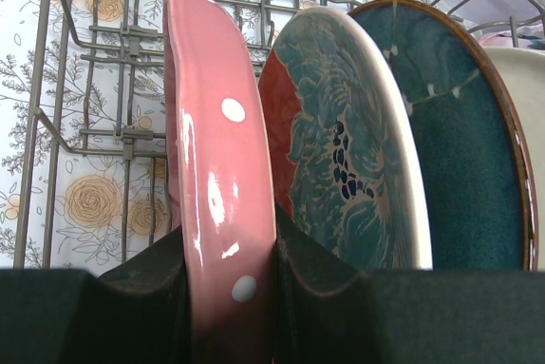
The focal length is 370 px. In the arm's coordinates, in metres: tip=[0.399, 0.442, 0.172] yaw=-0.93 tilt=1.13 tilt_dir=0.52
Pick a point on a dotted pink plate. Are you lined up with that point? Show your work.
Dotted pink plate: pixel (223, 174)
Where the gripper would land if lowered straight down: (238, 207)
Gap right in the picture ≈ -0.018 m
Gap up in the picture ≈ 0.001 m
Picture right, in the arm's axes = (cos(yaw), sin(yaw)) = (cos(-0.93), sin(-0.93)) = (0.598, -0.802)
Picture up, in the arm's axes = (-sin(yaw), cos(yaw)) = (0.802, 0.598)
Move = gap right · picture right + gap up · picture up = -0.018 · (0.598, -0.802) + 0.001 · (0.802, 0.598) = (-0.010, 0.015) m
New position = tip + move = (0.399, 0.442) + (-0.010, 0.015) = (0.389, 0.457) m
Length of the move = √((-0.010)² + 0.015²) = 0.018 m
Lined up (within 0.02 m)? 0.018 < 0.02, so yes
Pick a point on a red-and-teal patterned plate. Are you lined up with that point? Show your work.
Red-and-teal patterned plate: pixel (347, 146)
Where the gripper would land if lowered straight down: (238, 207)
Gap right in the picture ≈ 0.048 m
Gap up in the picture ≈ 0.028 m
Picture right, in the arm's axes = (cos(yaw), sin(yaw)) = (cos(-0.93), sin(-0.93)) = (0.598, -0.802)
Picture up, in the arm's axes = (-sin(yaw), cos(yaw)) = (0.802, 0.598)
Move = gap right · picture right + gap up · picture up = 0.048 · (0.598, -0.802) + 0.028 · (0.802, 0.598) = (0.051, -0.022) m
New position = tip + move = (0.399, 0.442) + (0.051, -0.022) = (0.450, 0.420) m
Length of the move = √(0.051² + (-0.022)²) = 0.056 m
Lined up (within 0.02 m)? 0.056 ≥ 0.02, so no
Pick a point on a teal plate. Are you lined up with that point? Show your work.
Teal plate: pixel (449, 117)
Where the gripper would land if lowered straight down: (238, 207)
Gap right in the picture ≈ 0.079 m
Gap up in the picture ≈ 0.035 m
Picture right, in the arm's axes = (cos(yaw), sin(yaw)) = (cos(-0.93), sin(-0.93)) = (0.598, -0.802)
Picture up, in the arm's axes = (-sin(yaw), cos(yaw)) = (0.802, 0.598)
Move = gap right · picture right + gap up · picture up = 0.079 · (0.598, -0.802) + 0.035 · (0.802, 0.598) = (0.075, -0.042) m
New position = tip + move = (0.399, 0.442) + (0.075, -0.042) = (0.474, 0.400) m
Length of the move = √(0.075² + (-0.042)²) = 0.086 m
Lined up (within 0.02 m)? 0.086 ≥ 0.02, so no
